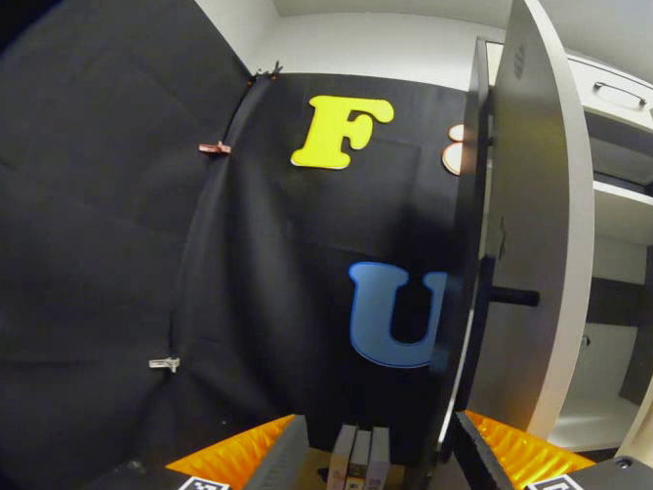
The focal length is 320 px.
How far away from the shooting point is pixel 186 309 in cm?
82.6

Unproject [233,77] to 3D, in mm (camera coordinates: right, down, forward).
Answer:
(-345, -657, 908)

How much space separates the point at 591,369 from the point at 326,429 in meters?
0.79

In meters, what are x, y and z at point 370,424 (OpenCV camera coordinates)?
(0.115, 0.626, 0.812)

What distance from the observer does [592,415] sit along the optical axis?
364 mm

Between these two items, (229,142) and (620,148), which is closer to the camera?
(620,148)

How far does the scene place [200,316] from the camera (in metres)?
0.86

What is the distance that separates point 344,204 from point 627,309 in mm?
851

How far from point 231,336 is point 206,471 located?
0.86m

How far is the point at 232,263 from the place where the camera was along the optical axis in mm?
905

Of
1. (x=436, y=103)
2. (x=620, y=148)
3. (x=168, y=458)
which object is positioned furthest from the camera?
(x=436, y=103)

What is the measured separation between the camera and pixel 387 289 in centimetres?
88.2

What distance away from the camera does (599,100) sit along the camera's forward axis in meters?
0.34

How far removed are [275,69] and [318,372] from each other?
1.25m

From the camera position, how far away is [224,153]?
91.9 centimetres

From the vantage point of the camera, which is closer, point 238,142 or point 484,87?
point 484,87

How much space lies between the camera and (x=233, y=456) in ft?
0.31

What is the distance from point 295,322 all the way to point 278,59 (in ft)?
3.84

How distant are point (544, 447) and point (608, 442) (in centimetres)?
48.0

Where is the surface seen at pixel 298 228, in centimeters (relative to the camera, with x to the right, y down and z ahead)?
(-8.5, -5.5, 92.9)

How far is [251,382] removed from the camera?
856mm

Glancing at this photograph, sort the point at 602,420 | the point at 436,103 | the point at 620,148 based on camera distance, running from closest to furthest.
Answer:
1. the point at 602,420
2. the point at 620,148
3. the point at 436,103
